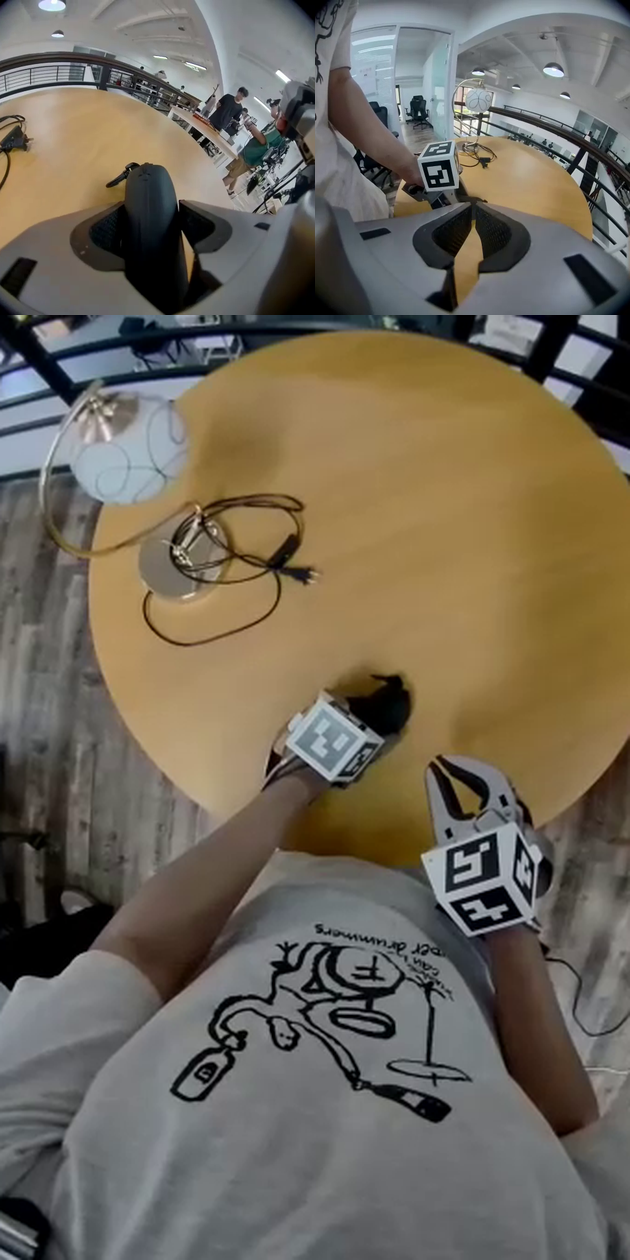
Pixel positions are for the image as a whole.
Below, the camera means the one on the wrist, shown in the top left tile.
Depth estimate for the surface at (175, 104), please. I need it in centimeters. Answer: 158.5 cm
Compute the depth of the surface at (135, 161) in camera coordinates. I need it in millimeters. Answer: 180 mm
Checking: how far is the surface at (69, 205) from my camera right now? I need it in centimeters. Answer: 7.6 cm
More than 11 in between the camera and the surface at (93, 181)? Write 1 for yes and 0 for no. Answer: 0
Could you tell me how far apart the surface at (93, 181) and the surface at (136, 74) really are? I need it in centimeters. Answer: 111.0 cm
